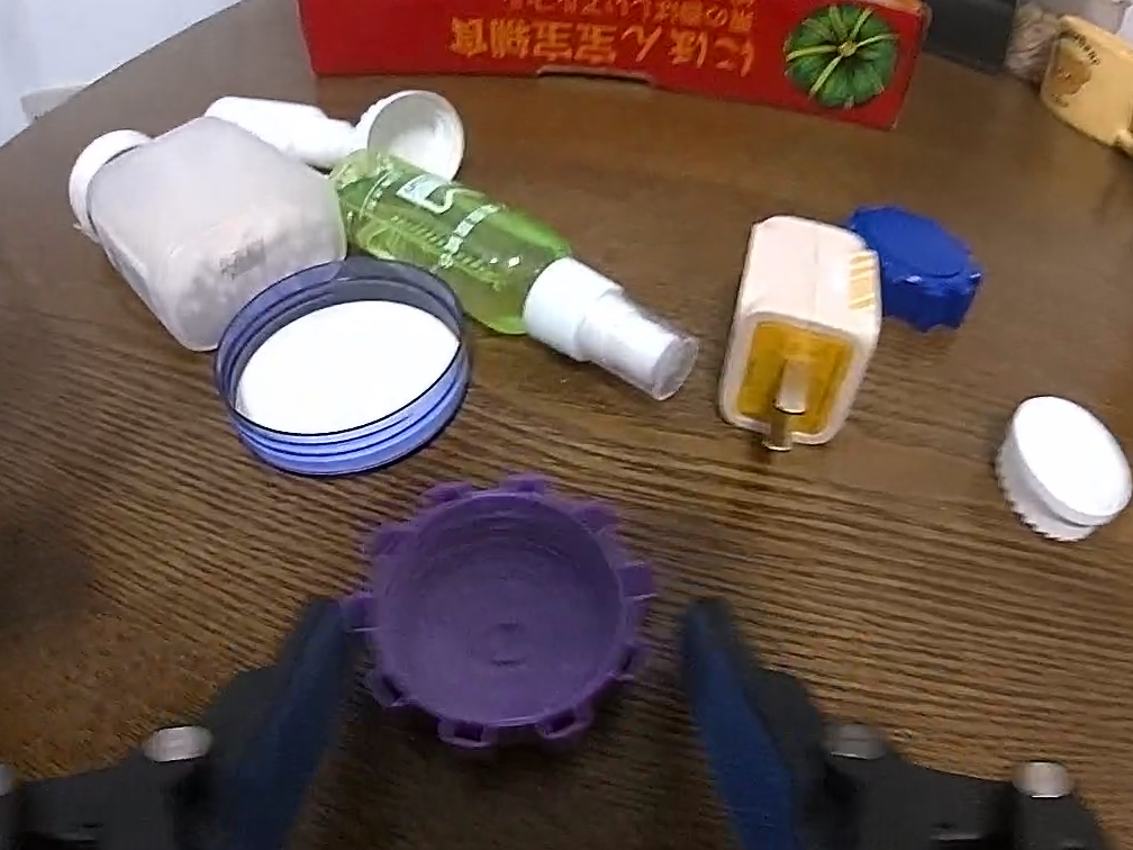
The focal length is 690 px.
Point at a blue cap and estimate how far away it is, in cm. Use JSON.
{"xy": [928, 269], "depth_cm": 18.7}
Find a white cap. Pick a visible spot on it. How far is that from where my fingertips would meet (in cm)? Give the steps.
Where the fingertips would meet: at (521, 617), depth ≈ 12.9 cm
White cap: at (579, 315), depth ≈ 16.4 cm
Ahead = object depth - fingertip depth = 16.4 - 12.9 = 3.5 cm
Right of the fingertips ≈ 1.4 cm
Down from the fingertips ≈ -6.3 cm
Total distance = √(ahead² + right² + down²) = √(3.5² + 1.4² + (-6.3)²) = 7.3 cm
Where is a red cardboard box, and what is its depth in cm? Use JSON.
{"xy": [716, 10], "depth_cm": 27.2}
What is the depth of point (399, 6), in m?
0.300
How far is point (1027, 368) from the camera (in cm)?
18.2
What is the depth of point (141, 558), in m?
0.147
